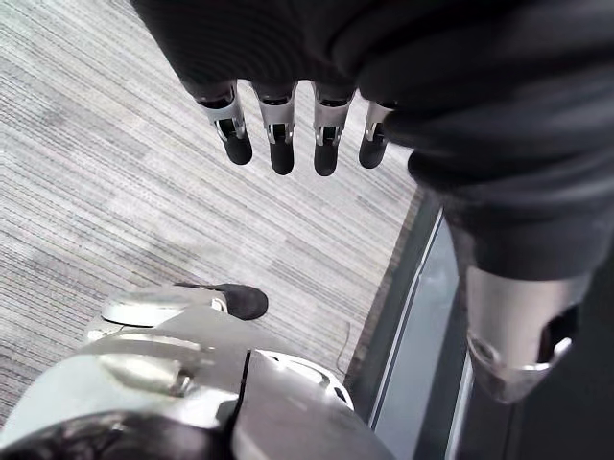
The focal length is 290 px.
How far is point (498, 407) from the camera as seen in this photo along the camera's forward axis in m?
0.58

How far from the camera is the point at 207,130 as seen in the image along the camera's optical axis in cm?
59.5

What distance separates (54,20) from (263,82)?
2.370ft

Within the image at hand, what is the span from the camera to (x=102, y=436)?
8.4 cm

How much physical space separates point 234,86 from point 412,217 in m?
0.70

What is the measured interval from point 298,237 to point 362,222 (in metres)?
0.17

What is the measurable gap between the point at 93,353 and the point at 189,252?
45.8 cm

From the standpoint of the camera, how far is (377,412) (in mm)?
492

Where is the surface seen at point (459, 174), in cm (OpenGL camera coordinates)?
(3.2, 1.4, -6.5)

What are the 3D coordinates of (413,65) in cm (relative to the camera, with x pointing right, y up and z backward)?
(1.8, 3.3, -5.5)

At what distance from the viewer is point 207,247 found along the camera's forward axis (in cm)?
55.8

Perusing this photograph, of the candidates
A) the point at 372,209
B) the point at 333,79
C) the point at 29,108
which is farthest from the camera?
the point at 372,209

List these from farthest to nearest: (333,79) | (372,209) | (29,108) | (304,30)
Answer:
(372,209) → (29,108) → (333,79) → (304,30)

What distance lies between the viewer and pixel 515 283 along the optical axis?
0.07 m

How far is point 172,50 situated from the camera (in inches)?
3.07

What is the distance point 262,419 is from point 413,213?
0.73 meters

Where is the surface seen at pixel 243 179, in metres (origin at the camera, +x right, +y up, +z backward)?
(-0.150, 0.124, -0.606)

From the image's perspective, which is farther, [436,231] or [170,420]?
[436,231]

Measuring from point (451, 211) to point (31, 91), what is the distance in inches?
28.03

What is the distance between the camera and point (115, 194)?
1.692ft

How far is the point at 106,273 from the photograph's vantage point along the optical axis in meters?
0.49
